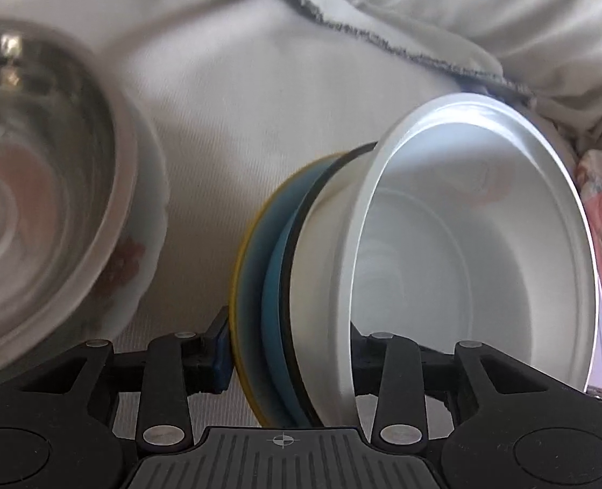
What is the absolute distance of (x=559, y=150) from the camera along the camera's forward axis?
0.532 metres

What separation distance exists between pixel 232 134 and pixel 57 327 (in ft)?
0.537

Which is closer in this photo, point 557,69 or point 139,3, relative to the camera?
point 139,3

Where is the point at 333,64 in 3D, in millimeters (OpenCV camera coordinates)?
(29, -154, 321)

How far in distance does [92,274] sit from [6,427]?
0.073 metres

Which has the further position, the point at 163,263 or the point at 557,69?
the point at 557,69

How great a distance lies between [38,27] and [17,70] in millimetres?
24

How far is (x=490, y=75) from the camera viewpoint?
428 millimetres

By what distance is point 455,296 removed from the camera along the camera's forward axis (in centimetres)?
17.9

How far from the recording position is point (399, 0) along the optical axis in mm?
421

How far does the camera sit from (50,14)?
0.700 feet

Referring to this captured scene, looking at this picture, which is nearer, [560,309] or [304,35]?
[560,309]

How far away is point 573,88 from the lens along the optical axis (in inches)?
21.24

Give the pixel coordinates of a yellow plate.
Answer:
(246,264)

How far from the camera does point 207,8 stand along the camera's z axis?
275 mm

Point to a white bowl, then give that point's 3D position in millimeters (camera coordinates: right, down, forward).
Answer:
(469, 243), at (78, 0, 175)

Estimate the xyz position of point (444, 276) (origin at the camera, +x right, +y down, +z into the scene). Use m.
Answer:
(0.067, 0.015, 0.179)

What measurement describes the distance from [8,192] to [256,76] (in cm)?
18.5

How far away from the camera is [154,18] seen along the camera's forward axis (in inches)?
9.81

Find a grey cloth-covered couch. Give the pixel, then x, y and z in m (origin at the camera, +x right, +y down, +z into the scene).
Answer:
(259, 92), at (-0.028, -0.105, 0.265)

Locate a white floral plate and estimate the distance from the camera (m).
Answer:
(143, 243), 0.149 m
